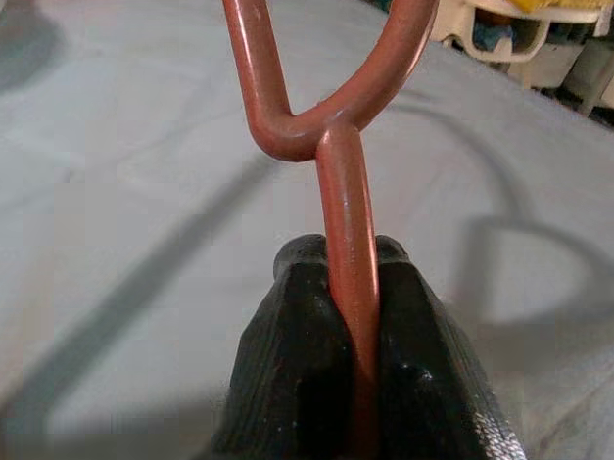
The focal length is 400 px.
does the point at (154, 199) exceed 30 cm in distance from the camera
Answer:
no
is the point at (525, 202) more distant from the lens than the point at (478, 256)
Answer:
yes
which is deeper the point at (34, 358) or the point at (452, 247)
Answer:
Ranking the point at (34, 358) and the point at (452, 247) by depth, the farther comes out as the point at (452, 247).
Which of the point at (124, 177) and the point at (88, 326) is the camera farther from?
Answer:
As for the point at (124, 177) and the point at (88, 326), the farther away is the point at (124, 177).
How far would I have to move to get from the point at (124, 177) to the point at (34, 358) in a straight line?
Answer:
The vector from the point at (124, 177) to the point at (34, 358) has a length of 7.7 cm.
